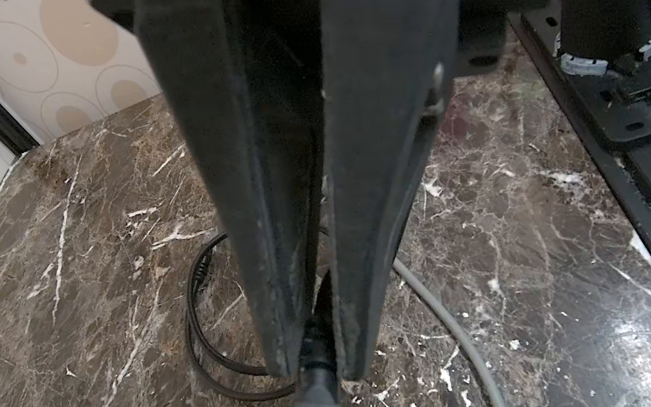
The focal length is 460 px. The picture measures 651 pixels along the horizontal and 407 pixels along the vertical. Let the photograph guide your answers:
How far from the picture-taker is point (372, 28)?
0.252 ft

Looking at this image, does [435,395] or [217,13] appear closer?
[217,13]

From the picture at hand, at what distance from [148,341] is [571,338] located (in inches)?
12.17

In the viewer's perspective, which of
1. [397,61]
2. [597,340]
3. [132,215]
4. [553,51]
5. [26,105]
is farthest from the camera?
[26,105]

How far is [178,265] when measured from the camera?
41.2 centimetres

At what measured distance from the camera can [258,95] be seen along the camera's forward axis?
0.094 metres

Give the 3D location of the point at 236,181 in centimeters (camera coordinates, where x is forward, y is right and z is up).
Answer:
(9.1, -1.8, 0.4)

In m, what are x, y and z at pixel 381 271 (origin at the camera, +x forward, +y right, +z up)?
(0.092, 0.011, -0.013)

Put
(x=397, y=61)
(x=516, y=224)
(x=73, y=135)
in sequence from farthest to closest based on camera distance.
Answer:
(x=73, y=135)
(x=516, y=224)
(x=397, y=61)

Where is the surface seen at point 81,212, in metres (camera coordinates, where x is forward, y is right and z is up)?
(0.532, -0.290, -0.011)

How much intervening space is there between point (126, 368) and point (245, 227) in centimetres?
32.4

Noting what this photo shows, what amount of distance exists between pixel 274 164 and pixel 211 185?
0.047 feet

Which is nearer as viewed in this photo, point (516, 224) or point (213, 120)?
point (213, 120)

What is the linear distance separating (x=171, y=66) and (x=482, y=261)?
266 mm

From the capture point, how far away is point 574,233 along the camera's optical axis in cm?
29.9

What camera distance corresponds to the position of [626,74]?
34.9cm

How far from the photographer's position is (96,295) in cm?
42.6

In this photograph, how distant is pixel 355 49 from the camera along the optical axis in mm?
78

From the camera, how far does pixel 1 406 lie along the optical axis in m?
0.377

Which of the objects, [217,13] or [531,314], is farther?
[531,314]

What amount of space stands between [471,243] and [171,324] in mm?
246

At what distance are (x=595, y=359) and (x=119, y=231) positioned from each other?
44.0cm

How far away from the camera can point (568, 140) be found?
35.0cm
